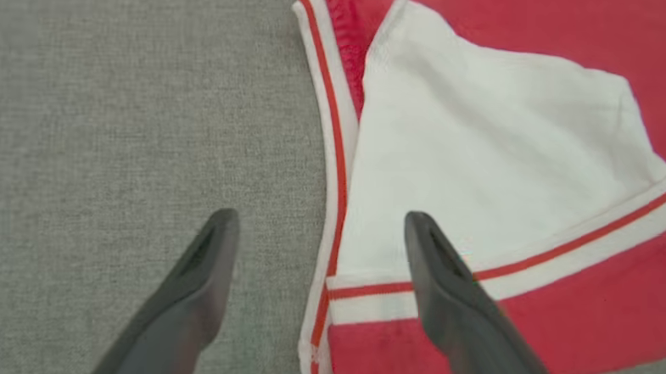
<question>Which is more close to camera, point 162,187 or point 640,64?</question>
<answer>Point 162,187 is in front.</answer>
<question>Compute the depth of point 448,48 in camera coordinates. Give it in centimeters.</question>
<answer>Roughly 18.6 cm from the viewpoint.</answer>
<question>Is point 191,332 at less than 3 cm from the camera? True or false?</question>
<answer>false</answer>
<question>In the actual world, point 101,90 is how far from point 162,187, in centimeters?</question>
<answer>About 5.2 cm.</answer>
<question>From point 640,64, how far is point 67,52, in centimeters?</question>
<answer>Around 27.5 cm.</answer>
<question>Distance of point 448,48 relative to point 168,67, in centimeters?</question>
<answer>~12.3 cm</answer>
